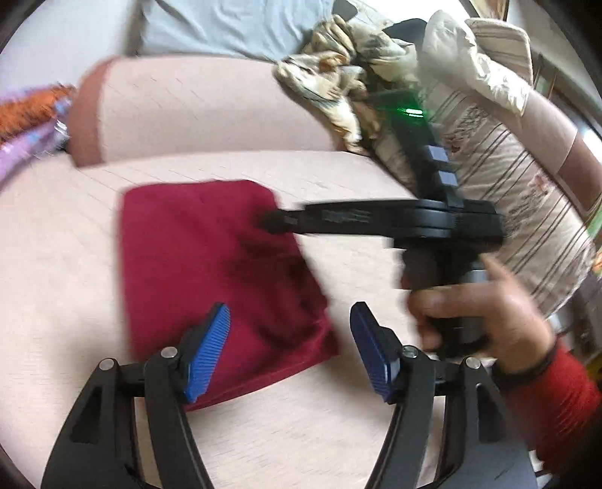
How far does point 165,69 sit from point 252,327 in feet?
1.684

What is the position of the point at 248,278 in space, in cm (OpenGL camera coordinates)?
(-4.3, -3.3, -23.9)

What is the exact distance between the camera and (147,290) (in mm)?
187

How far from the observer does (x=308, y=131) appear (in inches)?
21.74

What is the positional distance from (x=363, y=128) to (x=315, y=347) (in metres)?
0.630

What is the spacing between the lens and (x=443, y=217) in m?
0.109

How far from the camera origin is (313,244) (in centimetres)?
33.6

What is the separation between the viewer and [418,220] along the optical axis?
11.3 centimetres

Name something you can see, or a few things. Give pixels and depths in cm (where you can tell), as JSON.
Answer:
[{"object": "pink quilted sofa seat", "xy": [57, 263]}, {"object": "matching backrest cushion", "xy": [196, 109], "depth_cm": 38.9}, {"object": "dark red garment", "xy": [211, 263], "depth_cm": 23.0}, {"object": "red sleeve", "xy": [552, 399]}]

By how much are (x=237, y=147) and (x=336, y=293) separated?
0.396 meters

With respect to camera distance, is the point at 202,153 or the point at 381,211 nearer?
the point at 381,211

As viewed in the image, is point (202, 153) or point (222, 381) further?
point (202, 153)

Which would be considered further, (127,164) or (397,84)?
(397,84)

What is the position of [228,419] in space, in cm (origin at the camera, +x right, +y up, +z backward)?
(-5.4, -15.1, -15.6)

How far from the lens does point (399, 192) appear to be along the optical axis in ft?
1.826

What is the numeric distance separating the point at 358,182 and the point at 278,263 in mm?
346

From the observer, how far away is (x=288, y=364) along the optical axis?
19.9 centimetres

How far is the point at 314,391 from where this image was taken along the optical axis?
19.7cm
